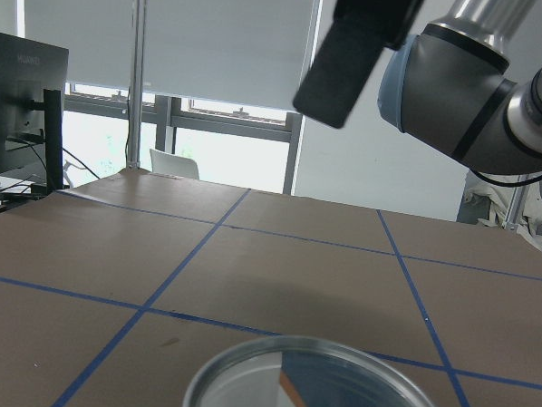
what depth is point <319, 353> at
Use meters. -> Around 0.510 m.
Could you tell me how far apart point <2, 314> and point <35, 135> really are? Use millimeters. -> Around 730 mm.
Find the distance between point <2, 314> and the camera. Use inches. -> Around 19.6 in.
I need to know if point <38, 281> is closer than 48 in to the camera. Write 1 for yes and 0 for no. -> 1
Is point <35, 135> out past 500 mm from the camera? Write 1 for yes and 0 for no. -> 1
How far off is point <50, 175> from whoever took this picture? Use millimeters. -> Around 1073 mm.
